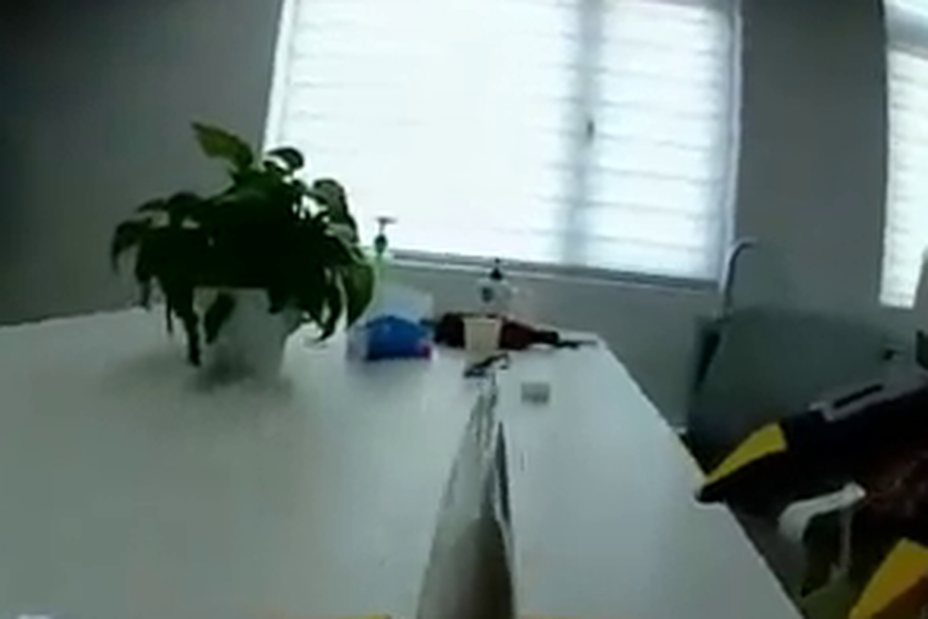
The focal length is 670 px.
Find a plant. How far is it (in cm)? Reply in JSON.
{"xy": [273, 232], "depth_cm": 87.1}
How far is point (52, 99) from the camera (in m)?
2.561
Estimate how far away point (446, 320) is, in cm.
143.8
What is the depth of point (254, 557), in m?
0.400
